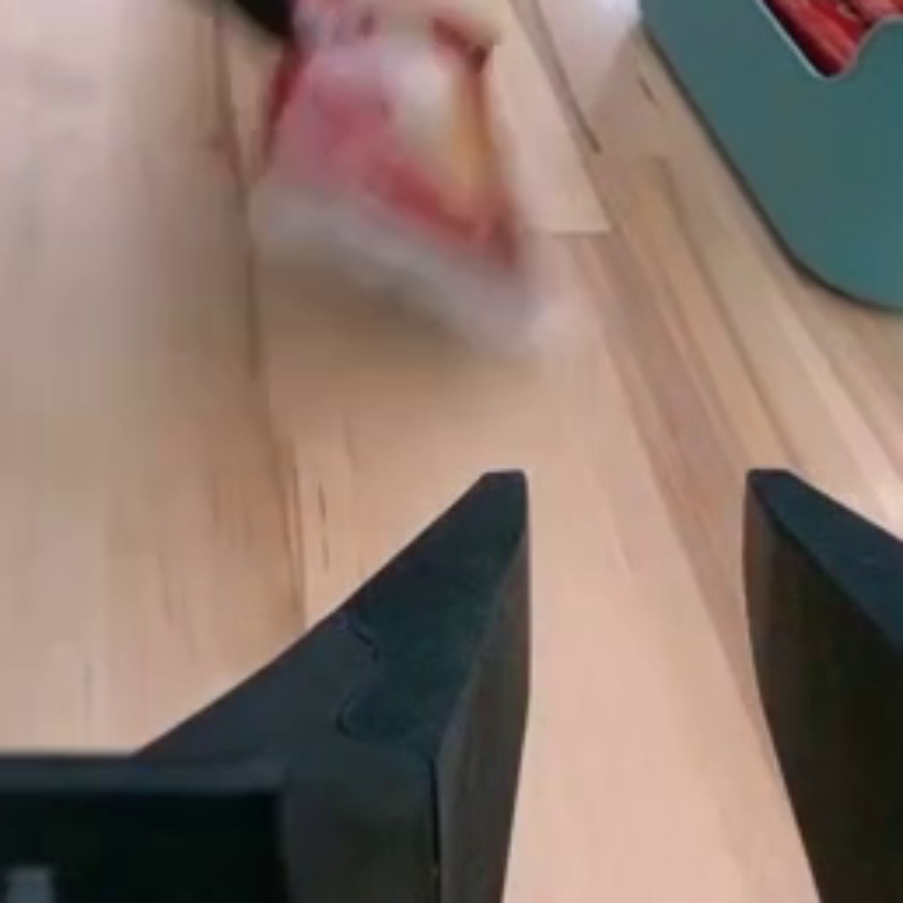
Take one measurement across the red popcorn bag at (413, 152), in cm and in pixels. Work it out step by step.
Actual size: about 7.2 cm
Edges: (267, 129), (505, 167)
Size in the image = sqrt((505 - 267)^2 + (167 - 129)^2) = 241 px
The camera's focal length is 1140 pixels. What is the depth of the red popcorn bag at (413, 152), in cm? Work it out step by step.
Depth = focal length * actual size / size in the image = 1140 * 7.2 / 241 = 34.1 cm
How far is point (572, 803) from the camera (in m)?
0.27
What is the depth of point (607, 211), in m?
0.44
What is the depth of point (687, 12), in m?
0.50
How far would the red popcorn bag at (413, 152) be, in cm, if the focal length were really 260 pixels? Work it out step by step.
Depth = focal length * actual size / size in the image = 260 * 7.2 / 241 = 7.8 cm
